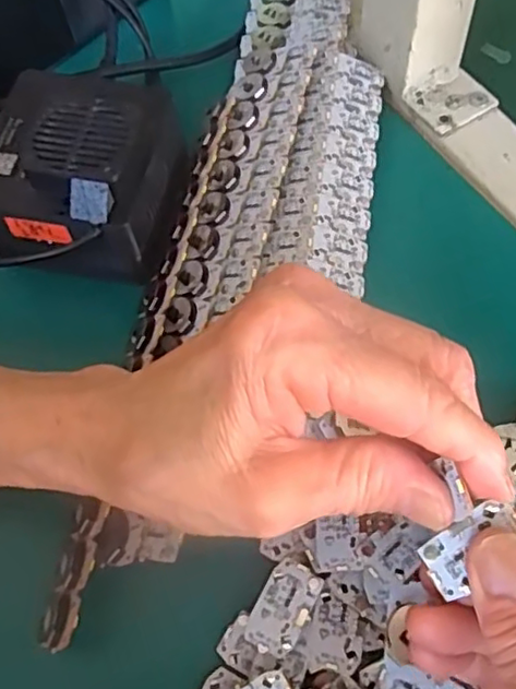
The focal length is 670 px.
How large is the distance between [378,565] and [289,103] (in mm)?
214

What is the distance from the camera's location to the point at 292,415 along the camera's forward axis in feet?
0.570

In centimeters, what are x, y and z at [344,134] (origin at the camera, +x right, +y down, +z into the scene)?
(4.2, -10.0, 32.2)

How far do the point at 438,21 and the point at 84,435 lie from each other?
252mm

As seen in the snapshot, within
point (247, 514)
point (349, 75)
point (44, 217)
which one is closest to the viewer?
point (247, 514)

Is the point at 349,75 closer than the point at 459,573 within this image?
No

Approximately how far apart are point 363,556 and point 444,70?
0.256 metres

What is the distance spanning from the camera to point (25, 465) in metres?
0.207

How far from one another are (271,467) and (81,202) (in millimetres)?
152

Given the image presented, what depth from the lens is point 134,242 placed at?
0.282m

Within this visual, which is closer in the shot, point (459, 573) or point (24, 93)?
point (459, 573)

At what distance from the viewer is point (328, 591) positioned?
0.748 feet

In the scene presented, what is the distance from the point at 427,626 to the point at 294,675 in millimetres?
64

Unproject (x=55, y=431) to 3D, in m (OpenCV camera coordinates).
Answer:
(-0.058, 0.025, 0.202)

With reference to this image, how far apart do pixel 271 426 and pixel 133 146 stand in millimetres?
151

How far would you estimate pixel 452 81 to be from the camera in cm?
35.2

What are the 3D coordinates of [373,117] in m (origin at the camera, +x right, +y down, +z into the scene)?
(0.059, -0.113, 0.335)

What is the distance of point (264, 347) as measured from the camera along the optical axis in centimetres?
16.0

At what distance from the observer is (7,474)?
22.0 cm

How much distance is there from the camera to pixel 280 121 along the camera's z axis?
316mm

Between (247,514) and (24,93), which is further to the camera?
(24,93)

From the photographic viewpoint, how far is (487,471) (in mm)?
172

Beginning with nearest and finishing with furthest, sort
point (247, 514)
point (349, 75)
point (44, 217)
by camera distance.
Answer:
point (247, 514) → point (44, 217) → point (349, 75)
